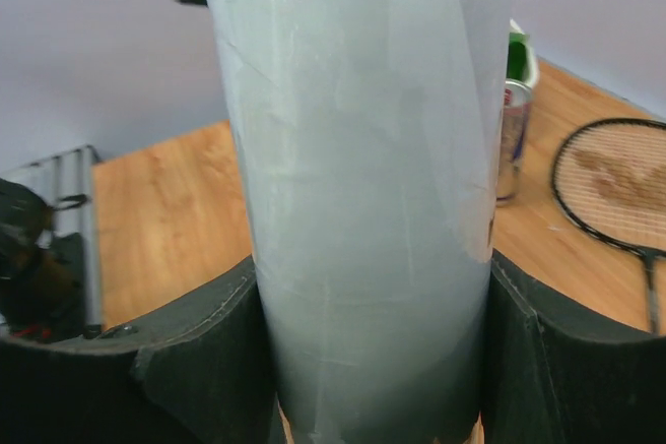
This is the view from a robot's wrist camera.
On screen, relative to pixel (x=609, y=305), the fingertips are higher.
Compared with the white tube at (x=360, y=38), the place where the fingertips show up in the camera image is lower.
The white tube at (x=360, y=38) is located 3.7 inches from the end effector's fingertips.
